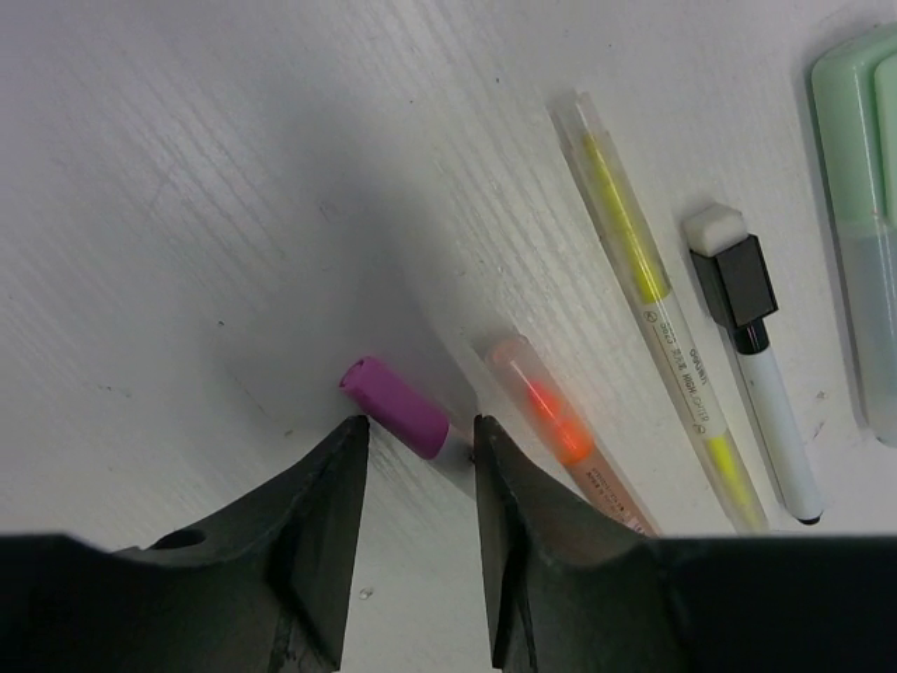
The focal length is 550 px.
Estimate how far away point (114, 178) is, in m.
0.121
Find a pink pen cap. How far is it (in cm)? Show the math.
Position in the image: (418, 424)
Opposite edges: (392, 433), (422, 395)
Span in pixels = sqrt((422 - 392)^2 + (433 - 395)^2) = 48 px
Physical span: about 1.2 cm
Depth = focal length * physical span / span in pixels = 550 * 1.2 / 48 = 13.8 cm
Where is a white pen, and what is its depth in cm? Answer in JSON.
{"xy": [726, 255], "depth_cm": 13.5}
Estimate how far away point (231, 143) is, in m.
0.122
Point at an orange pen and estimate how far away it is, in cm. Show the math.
Position in the image: (512, 358)
Opposite edges: (553, 454), (589, 429)
Span in pixels = sqrt((589 - 553)^2 + (454 - 429)^2) = 44 px
Physical span: about 1.3 cm
Depth = focal length * physical span / span in pixels = 550 * 1.3 / 44 = 16.2 cm
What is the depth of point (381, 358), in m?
0.144
